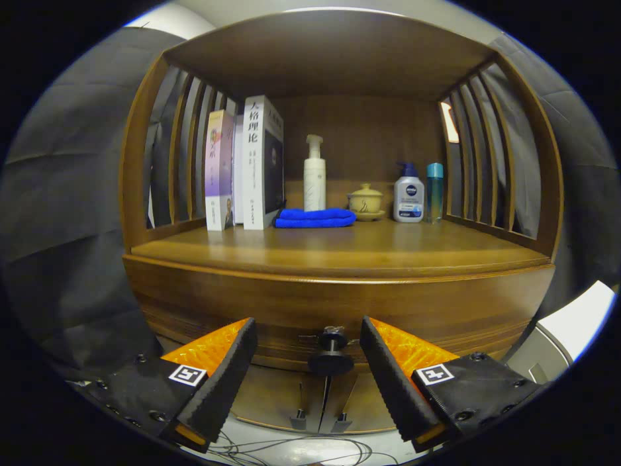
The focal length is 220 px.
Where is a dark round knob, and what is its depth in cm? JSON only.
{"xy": [331, 360], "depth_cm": 12.3}
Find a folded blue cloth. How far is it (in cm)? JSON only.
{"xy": [315, 218], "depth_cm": 35.7}
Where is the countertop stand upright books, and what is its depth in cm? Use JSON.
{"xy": [243, 165], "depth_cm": 31.7}
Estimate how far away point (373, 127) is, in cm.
45.3
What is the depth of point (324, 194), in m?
0.41
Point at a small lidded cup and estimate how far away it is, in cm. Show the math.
Position in the image: (365, 200)
Edge pixels: (348, 204), (382, 200)
Size in the image = √((382 - 348)² + (204 - 200)²) = 34 px
Real size ≈ 6.8 cm
Depth = focal length · real size / size in the image = 220 · 6.8 / 34 = 44.0 cm
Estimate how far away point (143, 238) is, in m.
0.23
